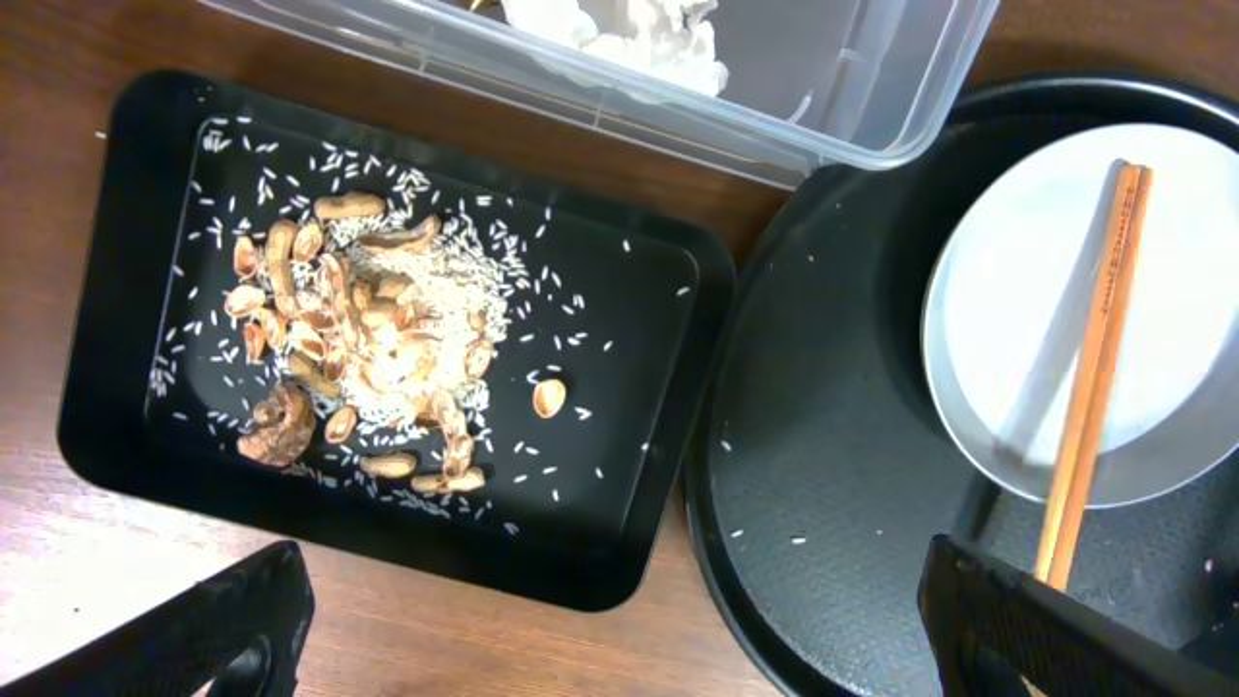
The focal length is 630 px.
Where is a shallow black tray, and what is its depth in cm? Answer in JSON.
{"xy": [566, 558], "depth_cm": 33.2}
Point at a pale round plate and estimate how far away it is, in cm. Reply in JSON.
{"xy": [1013, 281], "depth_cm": 31.6}
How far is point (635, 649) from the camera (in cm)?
34.6
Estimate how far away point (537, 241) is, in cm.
30.8
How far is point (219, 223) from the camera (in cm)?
30.1
